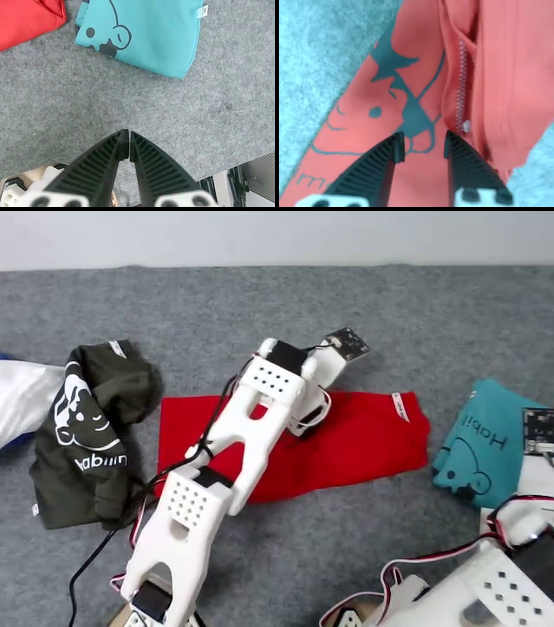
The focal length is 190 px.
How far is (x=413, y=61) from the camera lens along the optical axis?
0.493ft

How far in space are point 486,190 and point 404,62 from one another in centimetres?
10.4

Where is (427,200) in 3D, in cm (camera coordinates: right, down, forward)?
(1.4, 9.3, 18.6)

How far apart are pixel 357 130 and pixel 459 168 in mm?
108

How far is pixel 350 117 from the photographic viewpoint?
0.563ft

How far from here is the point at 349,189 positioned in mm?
83

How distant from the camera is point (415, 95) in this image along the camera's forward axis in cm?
15.9

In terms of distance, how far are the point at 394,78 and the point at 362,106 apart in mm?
38

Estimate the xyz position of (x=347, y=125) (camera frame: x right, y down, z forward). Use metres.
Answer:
(-0.058, 0.020, 0.174)

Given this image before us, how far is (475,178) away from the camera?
87 mm

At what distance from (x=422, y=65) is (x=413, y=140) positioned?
0.199 ft

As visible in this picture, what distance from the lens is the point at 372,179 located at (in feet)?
0.293

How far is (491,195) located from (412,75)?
0.102 meters

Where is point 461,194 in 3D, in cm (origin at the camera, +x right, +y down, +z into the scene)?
(1.9, 3.6, 7.7)

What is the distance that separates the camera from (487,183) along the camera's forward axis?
0.275 ft

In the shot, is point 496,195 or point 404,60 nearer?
point 496,195

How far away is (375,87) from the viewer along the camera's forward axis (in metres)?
0.161

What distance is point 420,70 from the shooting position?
0.153 meters

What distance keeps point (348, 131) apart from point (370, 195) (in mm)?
104
